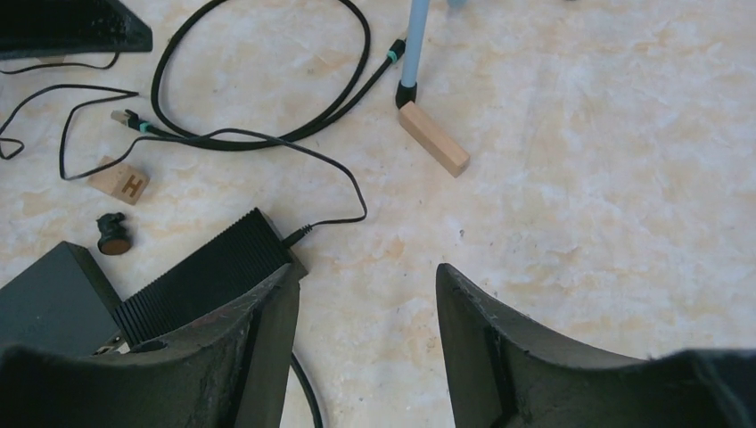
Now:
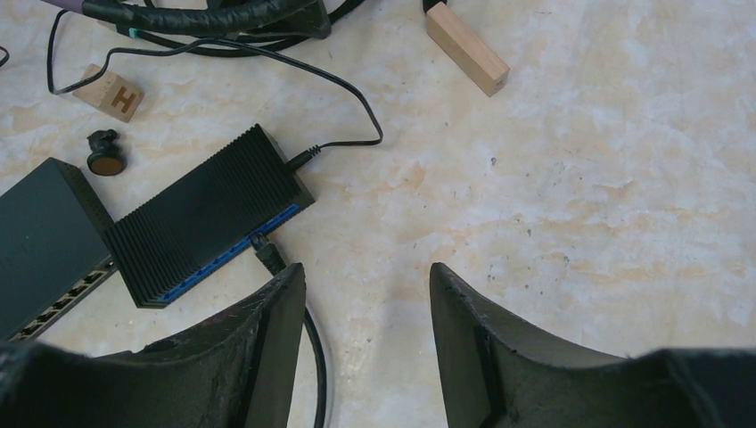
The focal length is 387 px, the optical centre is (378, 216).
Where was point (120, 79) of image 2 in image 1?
[130, 168]
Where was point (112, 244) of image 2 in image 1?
[122, 320]
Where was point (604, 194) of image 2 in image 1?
[556, 259]
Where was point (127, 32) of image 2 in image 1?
[137, 127]
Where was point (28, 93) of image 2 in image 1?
[39, 179]
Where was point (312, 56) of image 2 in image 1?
[302, 144]
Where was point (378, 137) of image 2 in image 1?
[363, 214]
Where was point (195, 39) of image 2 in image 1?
[197, 130]
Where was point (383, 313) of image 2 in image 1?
[373, 373]
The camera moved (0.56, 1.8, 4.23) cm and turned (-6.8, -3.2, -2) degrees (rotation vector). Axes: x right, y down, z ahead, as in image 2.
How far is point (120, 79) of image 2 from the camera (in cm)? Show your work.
Same point in image 1: (130, 168)
Lens distortion: small
Corrected for the turn = (130, 168) rotated by (6.8, 3.2, 2) degrees = (157, 115)
Parallax in x = 157 − 120 = 37 px
Pixels from centre = 157 − 378 = -221 px
Depth = (focal length × move right − pixels from centre × move ahead) / parallax = (387 × 0.56 − (-221) × 4.23) / 37 = (216.72 − (-934.83)) / 37 = 1151.55 / 37 = 31.1 cm
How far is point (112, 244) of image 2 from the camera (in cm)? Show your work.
Same point in image 1: (122, 320)
Lens distortion: small
Corrected for the turn = (122, 320) rotated by (6.8, 3.2, 2) degrees = (155, 261)
Parallax in x = 155 − 112 = 43 px
Pixels from centre = 155 − 378 = -223 px
Depth = (focal length × move right − pixels from centre × move ahead) / parallax = (387 × 0.56 − (-223) × 4.23) / 43 = (216.72 − (-943.29)) / 43 = 1160.01 / 43 = 27.0 cm
